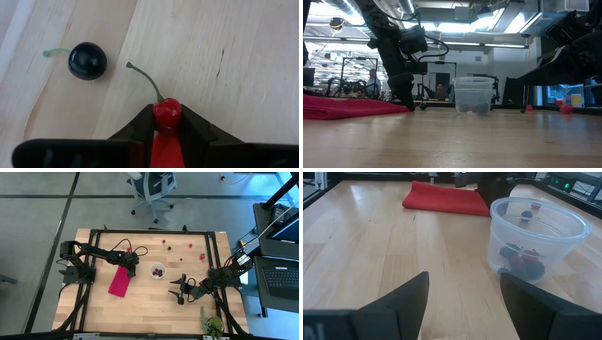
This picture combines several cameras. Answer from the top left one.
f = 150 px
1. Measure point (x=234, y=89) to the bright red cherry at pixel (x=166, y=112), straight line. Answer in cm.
Roughly 4.8 cm in a straight line.
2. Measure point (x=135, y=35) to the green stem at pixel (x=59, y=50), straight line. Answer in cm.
Roughly 5.3 cm in a straight line.
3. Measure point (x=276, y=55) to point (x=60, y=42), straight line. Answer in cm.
Roughly 14.4 cm in a straight line.
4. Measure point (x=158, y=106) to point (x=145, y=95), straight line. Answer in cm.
Roughly 1.4 cm in a straight line.
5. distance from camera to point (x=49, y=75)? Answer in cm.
Point (x=49, y=75) sits about 10.2 cm away.
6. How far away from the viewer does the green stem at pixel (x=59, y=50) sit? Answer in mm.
Close to 102 mm.
